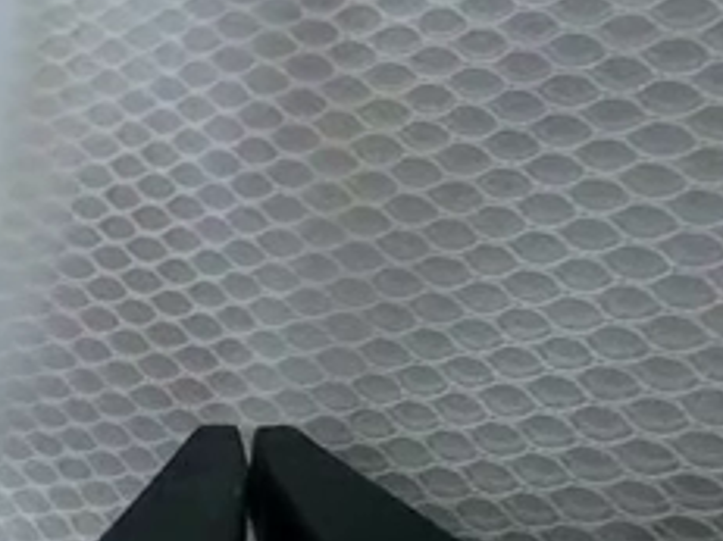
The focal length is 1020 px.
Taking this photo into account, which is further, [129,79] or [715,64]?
[129,79]

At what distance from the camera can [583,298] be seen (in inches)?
3.58

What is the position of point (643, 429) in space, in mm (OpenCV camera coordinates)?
(22, 13, 88)

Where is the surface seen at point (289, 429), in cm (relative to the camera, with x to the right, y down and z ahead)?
(-0.8, 1.6, 10.3)

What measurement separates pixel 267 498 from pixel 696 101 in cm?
4.9

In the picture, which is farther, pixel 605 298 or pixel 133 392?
pixel 133 392

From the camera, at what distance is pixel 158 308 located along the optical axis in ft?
0.361

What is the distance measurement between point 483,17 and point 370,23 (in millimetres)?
11

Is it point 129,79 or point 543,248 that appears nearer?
point 543,248

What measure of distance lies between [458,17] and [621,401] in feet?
0.125

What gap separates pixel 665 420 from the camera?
0.088 meters

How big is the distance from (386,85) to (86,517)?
5.8 cm

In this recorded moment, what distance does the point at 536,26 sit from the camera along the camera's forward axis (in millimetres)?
96

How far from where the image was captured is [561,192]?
9.3cm

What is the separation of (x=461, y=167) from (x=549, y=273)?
0.013m

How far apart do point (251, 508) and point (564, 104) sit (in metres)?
0.046

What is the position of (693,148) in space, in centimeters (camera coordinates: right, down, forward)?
(2.6, -1.0, 8.9)

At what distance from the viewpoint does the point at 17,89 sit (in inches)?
4.76

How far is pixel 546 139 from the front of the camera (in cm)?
9.4

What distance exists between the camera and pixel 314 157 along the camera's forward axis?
0.343 feet

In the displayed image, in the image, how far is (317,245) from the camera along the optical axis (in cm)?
10.3
